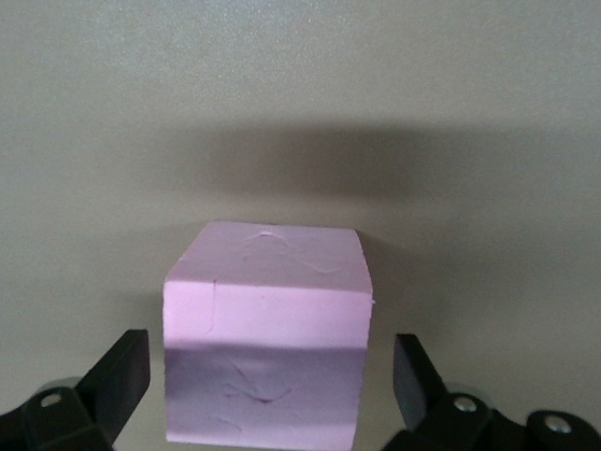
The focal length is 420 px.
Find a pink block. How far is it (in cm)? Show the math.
Position in the image: (267, 302)
Opposite edges: (163, 329), (366, 342)
Apparent size = √((366 − 163)² + (342 − 329)²) = 203 px
Actual size ≈ 6.3 cm
Depth = focal length × actual size / apparent size = 420 × 6.3 / 203 = 13.0 cm
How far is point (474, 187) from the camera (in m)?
0.18
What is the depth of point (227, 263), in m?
0.14
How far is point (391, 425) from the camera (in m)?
0.21
